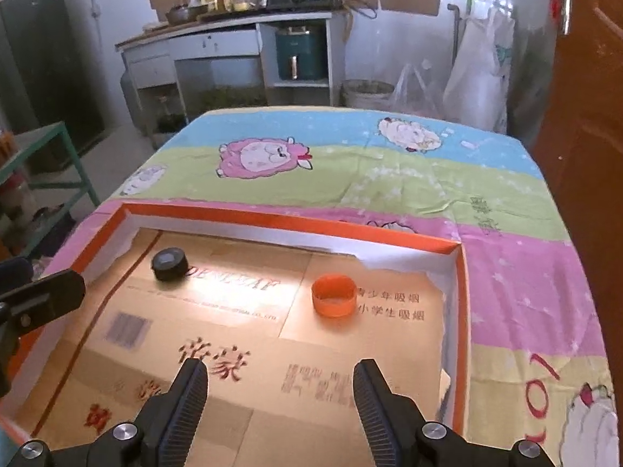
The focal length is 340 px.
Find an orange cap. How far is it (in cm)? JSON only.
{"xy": [334, 297], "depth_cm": 22.3}
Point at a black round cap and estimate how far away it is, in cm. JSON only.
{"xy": [170, 263], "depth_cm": 25.5}
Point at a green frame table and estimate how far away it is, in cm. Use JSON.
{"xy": [40, 138], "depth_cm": 107.1}
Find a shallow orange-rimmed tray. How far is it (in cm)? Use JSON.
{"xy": [289, 223], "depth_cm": 25.3}
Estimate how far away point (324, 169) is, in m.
0.351
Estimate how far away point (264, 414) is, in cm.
18.0
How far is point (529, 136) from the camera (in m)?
0.996
